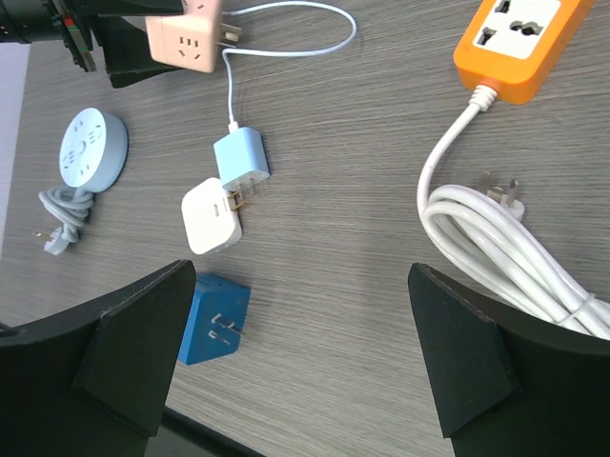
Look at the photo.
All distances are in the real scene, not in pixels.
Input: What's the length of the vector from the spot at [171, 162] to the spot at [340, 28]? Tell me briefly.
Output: ~22.3 centimetres
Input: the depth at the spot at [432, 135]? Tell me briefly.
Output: The camera is 26.1 centimetres from the spot at [432, 135].
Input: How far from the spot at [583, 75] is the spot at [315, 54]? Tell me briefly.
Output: 19.5 centimetres
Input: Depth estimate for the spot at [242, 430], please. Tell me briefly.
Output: Looks like 32.3 centimetres.
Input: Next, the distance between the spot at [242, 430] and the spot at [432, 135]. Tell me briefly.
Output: About 28.8 centimetres, straight-line.
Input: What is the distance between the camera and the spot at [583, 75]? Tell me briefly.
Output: Estimated at 21.7 centimetres.
